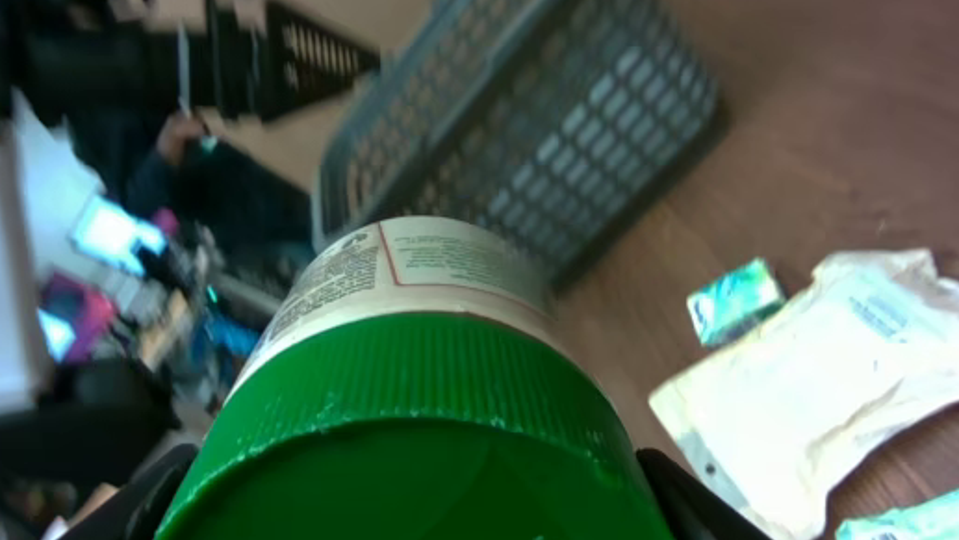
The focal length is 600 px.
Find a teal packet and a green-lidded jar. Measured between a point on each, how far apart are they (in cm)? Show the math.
Teal packet: at (729, 307), depth ≈ 50.6 cm
Green-lidded jar: at (416, 466), depth ≈ 6.3 cm
Offset across the image ≈ 25.2 cm
Depth offset = 50.6 - 6.3 = 44.3 cm
Distance = sqrt(offset across the image^2 + depth offset^2) = sqrt(25.2^2 + 44.3^2) = 51.0 cm
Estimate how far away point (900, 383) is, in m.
0.38
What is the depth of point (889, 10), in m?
0.56
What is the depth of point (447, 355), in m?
0.07
